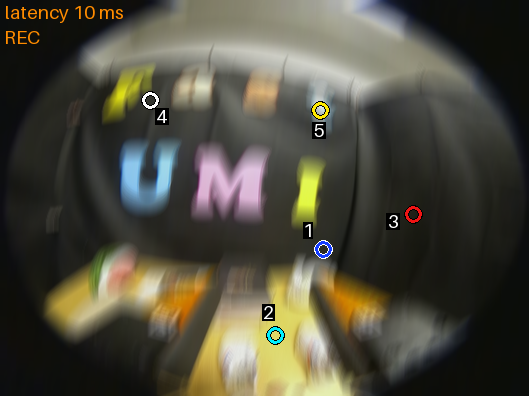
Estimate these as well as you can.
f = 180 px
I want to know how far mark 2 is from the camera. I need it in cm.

34.9 cm.

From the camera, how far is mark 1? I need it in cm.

98.7 cm.

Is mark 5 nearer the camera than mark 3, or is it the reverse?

Mark 3.

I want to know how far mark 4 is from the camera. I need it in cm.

69.8 cm.

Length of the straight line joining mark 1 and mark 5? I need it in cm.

98.5 cm.

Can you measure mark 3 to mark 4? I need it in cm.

155.0 cm.

